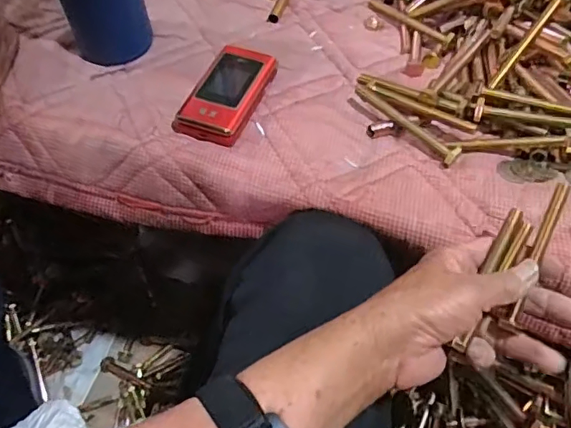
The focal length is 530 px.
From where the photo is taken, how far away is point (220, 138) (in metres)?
0.450

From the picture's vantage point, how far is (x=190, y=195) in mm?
464

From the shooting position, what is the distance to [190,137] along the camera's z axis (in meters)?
0.461

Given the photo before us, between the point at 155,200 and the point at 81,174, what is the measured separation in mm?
75

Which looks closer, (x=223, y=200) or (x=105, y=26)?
(x=223, y=200)

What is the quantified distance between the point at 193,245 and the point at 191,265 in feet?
0.110

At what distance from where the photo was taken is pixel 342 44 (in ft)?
1.734

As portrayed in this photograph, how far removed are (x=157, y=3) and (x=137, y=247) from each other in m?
0.469

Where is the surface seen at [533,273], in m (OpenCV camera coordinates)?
(0.161, 0.039, 0.343)

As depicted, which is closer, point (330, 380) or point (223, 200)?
point (330, 380)

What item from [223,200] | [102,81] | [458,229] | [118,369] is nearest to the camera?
[458,229]

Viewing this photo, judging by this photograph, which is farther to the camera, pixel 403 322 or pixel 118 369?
pixel 118 369

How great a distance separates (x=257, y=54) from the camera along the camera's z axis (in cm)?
49.5

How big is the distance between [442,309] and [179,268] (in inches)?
25.78

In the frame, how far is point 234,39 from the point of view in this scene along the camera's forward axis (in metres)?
0.531

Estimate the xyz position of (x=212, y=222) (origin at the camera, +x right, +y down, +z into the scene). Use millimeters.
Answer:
(-66, 7, 475)

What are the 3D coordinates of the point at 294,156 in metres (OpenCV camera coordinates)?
(0.008, -0.048, 0.438)

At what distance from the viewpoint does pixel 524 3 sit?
482mm

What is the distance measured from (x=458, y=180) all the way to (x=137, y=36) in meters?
0.341

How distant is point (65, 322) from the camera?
85.8cm

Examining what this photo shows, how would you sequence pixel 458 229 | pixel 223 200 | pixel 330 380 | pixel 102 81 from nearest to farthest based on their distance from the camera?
1. pixel 330 380
2. pixel 458 229
3. pixel 223 200
4. pixel 102 81

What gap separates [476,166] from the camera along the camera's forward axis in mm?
430

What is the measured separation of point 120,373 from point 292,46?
0.572 m
